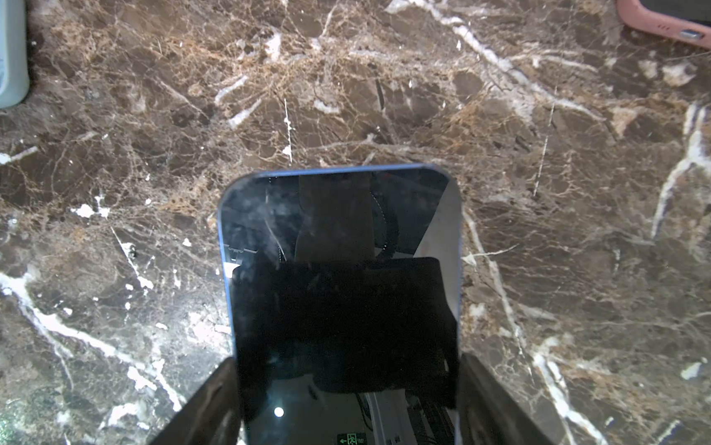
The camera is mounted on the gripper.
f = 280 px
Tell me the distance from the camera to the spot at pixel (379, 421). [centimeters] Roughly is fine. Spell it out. Ten centimetres
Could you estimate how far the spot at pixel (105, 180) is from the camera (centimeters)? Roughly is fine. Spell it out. Seventeen centimetres
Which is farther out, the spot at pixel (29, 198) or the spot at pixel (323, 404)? The spot at pixel (29, 198)
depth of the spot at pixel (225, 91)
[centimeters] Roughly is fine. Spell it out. Sixteen centimetres
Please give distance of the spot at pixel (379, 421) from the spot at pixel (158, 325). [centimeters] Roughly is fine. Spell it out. Fourteen centimetres
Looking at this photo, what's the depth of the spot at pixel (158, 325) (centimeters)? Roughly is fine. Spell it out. Seventeen centimetres
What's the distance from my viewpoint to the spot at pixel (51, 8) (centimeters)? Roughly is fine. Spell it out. Seventeen centimetres
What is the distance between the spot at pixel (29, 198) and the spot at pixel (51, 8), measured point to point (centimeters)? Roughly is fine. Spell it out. Eleven centimetres
